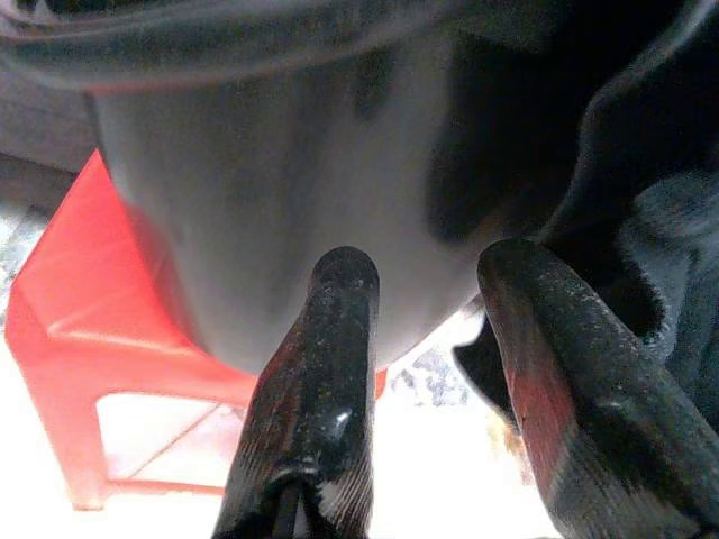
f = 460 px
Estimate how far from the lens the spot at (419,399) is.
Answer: 77.3 centimeters
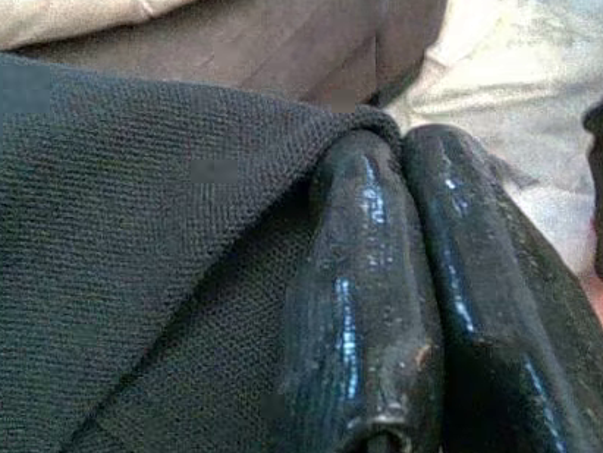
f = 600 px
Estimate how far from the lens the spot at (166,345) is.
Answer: 9.6 centimeters
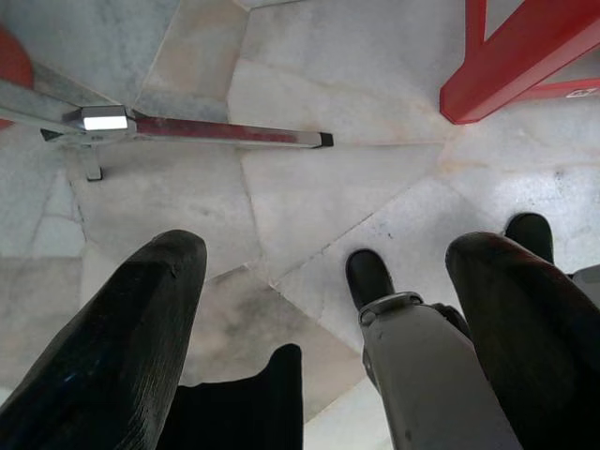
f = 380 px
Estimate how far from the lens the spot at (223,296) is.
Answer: 67.0 centimeters
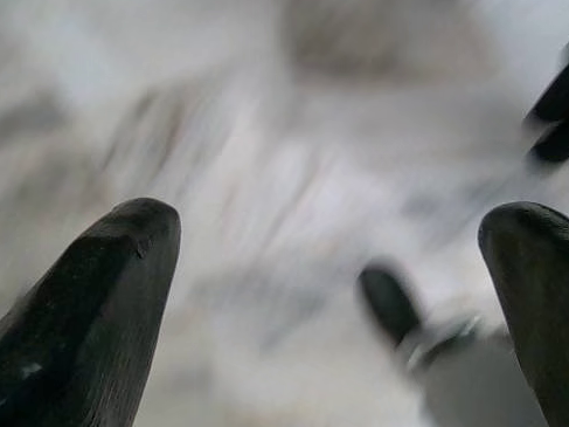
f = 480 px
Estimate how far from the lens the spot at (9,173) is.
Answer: 77.6 centimeters
